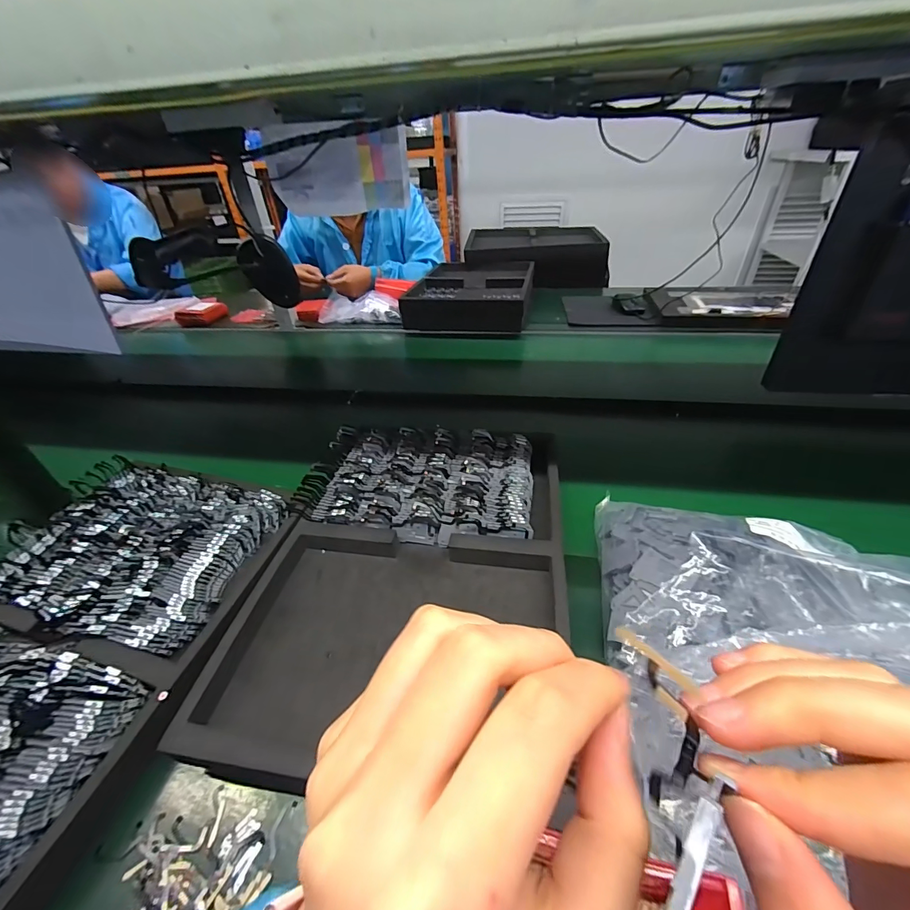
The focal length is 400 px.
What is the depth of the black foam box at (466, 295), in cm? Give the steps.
Edges: (398, 300), (530, 300)
Actual span ≈ 34.3 cm
Span in pixels = 530 − 398 = 132 px
Distance from the camera = focal length × actual span ÷ span in pixels = 400 × 34.3 ÷ 132 = 103.9 cm
